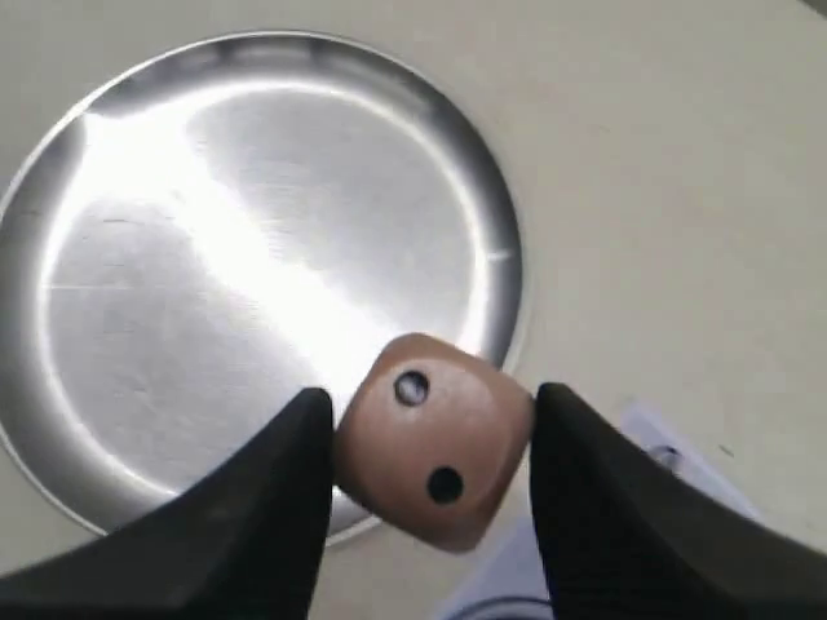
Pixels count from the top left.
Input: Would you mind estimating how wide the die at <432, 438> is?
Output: 1.1 inches
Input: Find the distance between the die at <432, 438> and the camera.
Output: 4.1 inches
